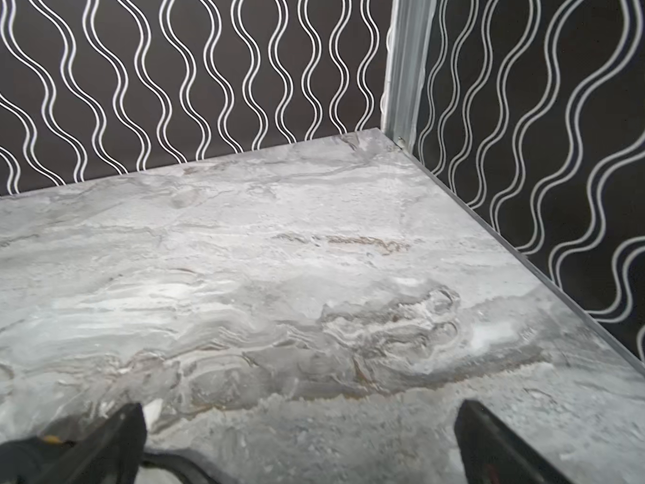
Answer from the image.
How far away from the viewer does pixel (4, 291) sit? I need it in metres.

0.255 metres

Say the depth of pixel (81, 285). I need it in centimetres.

25.9 centimetres

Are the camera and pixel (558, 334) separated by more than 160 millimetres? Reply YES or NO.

YES

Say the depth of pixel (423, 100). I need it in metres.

0.467 metres

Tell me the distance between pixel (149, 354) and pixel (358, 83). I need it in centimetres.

42.2 centimetres

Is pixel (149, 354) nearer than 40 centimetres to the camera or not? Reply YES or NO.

YES

